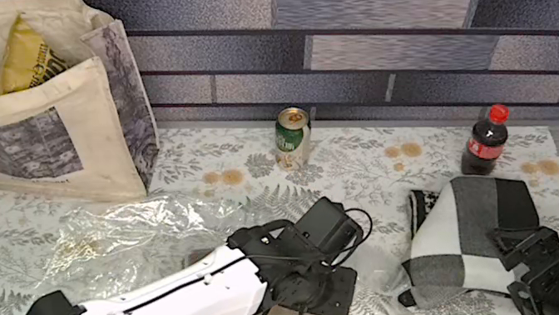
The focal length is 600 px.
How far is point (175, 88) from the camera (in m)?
1.214
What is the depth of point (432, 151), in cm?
119.5
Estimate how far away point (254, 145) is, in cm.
120.1
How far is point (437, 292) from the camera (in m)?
0.956
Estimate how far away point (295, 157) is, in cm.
111.8
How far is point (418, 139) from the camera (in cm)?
122.3
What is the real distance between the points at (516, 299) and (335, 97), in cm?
59.2
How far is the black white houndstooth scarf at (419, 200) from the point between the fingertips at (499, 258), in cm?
28.7
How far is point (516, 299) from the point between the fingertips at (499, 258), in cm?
5.6
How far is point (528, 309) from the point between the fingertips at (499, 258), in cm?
9.0
